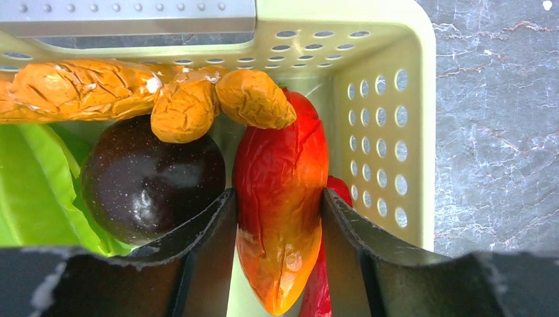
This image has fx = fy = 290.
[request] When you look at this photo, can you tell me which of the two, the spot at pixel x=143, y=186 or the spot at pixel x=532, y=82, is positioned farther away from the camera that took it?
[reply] Measured from the camera, the farther of the spot at pixel x=143, y=186 and the spot at pixel x=532, y=82 is the spot at pixel x=532, y=82.
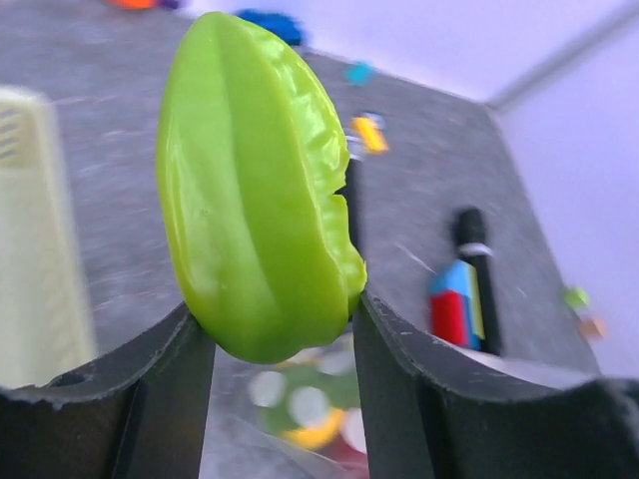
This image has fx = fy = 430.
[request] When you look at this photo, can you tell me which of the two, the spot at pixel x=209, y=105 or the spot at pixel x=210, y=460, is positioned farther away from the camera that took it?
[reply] Measured from the camera, the farther of the spot at pixel x=209, y=105 and the spot at pixel x=210, y=460 is the spot at pixel x=210, y=460.
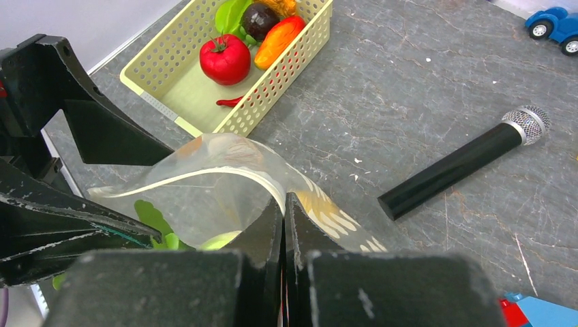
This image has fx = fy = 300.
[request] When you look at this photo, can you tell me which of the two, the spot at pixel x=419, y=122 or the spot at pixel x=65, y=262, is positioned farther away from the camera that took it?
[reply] Measured from the camera, the farther of the spot at pixel x=419, y=122 and the spot at pixel x=65, y=262 is the spot at pixel x=419, y=122.
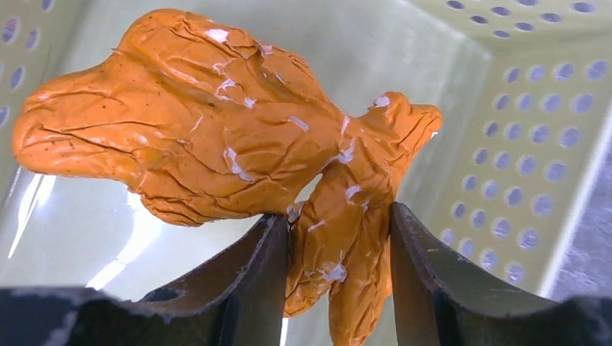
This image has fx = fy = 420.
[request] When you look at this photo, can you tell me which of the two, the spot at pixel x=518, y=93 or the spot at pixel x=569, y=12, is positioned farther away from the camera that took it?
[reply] Measured from the camera, the farther of the spot at pixel x=518, y=93 and the spot at pixel x=569, y=12 is the spot at pixel x=518, y=93.
